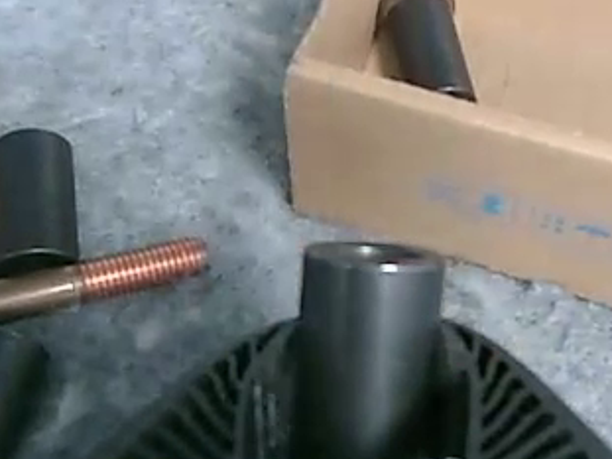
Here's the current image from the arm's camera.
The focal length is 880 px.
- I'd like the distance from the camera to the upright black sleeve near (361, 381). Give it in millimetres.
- Its depth is about 115 millimetres.
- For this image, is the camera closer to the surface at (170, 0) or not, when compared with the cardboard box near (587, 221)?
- no
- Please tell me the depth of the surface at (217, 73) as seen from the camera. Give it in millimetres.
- 234 millimetres.
